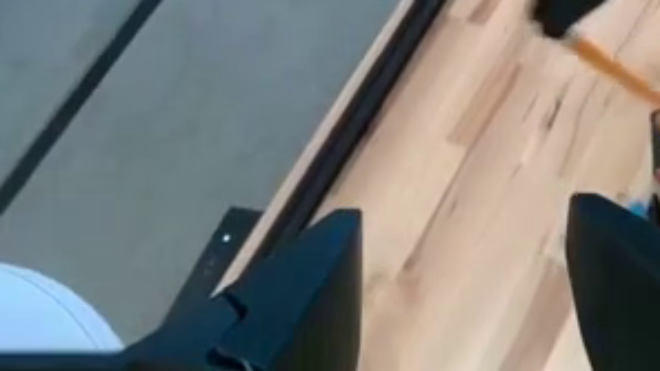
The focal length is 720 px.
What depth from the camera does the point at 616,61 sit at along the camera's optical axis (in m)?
0.569

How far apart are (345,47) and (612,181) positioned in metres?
1.301

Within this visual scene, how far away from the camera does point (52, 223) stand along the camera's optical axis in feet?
6.281

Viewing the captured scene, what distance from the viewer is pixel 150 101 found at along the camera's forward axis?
1957mm

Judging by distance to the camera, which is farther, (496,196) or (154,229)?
(154,229)

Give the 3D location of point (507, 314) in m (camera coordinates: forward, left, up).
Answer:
(0.529, -0.131, -0.094)

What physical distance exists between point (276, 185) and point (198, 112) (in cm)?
33.9

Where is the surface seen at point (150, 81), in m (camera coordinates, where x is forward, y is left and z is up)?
(1.990, 0.483, 0.287)

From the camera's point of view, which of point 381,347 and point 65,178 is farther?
point 65,178

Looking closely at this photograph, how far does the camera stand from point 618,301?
0.085 m

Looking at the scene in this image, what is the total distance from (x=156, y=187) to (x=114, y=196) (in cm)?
11.9

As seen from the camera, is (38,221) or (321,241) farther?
(38,221)

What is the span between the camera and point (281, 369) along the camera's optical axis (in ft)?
0.202

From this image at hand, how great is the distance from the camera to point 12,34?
7.576ft

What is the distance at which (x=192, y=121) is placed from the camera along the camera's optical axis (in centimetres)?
187.4

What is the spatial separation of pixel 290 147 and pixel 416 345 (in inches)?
47.13

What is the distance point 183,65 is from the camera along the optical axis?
196.6 centimetres

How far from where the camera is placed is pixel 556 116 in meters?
0.573

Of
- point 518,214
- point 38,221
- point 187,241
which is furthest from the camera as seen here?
point 38,221

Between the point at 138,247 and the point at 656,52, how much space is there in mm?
1430

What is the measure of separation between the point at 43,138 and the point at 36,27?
44.0 centimetres

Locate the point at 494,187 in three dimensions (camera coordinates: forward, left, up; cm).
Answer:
(57.1, -13.2, -0.2)

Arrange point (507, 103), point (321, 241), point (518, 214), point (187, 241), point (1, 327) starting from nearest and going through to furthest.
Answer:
point (321, 241) → point (1, 327) → point (518, 214) → point (507, 103) → point (187, 241)
